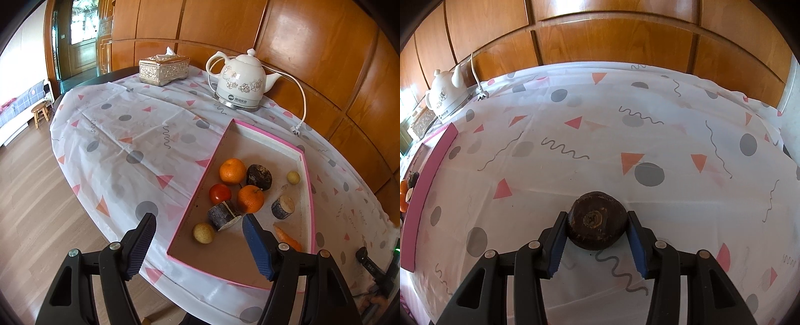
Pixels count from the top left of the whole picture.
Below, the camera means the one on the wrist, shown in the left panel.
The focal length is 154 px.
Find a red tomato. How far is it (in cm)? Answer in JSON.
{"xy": [220, 194], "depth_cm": 19.6}
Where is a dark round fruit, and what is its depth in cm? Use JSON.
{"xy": [259, 176], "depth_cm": 22.4}
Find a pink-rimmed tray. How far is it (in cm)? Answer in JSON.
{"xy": [214, 156], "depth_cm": 23.7}
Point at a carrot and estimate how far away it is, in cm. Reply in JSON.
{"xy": [287, 238], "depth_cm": 17.7}
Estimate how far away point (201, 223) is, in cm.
16.8
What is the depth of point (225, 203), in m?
0.173
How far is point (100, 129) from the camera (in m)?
0.278
